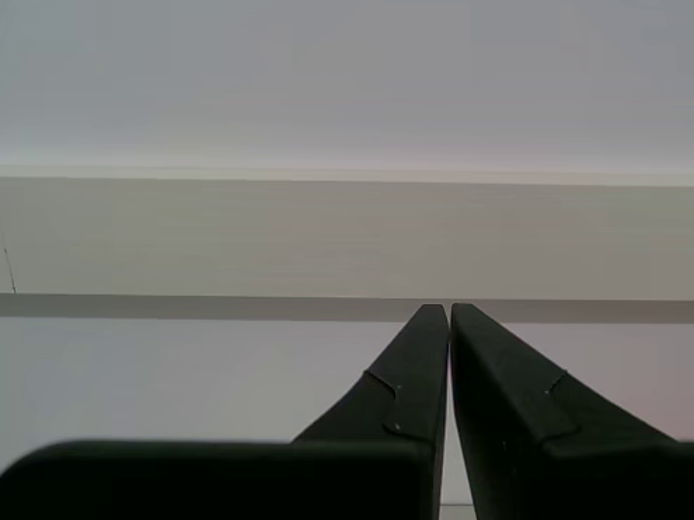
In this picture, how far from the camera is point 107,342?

Its depth is about 582 mm.

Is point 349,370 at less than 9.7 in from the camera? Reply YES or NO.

NO

